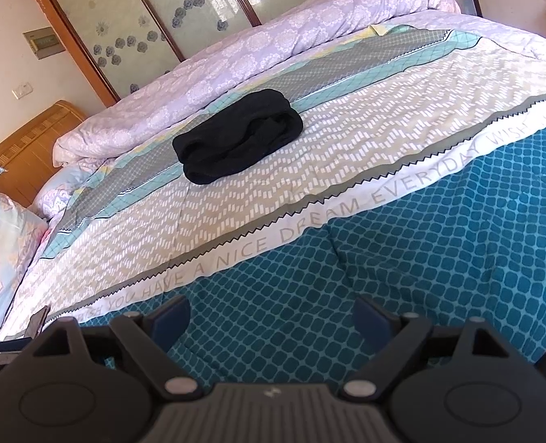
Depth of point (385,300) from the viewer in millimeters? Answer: The depth is 194 millimetres.
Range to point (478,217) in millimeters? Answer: 203 millimetres or so.
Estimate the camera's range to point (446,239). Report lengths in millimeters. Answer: It's about 205 millimetres away.
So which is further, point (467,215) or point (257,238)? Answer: Point (257,238) is more distant.
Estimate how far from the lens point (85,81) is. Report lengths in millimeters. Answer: It's about 1896 millimetres away.
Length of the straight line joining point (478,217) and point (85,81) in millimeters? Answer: approx 2628 millimetres
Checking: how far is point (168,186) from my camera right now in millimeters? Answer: The camera is 562 millimetres from point (168,186).
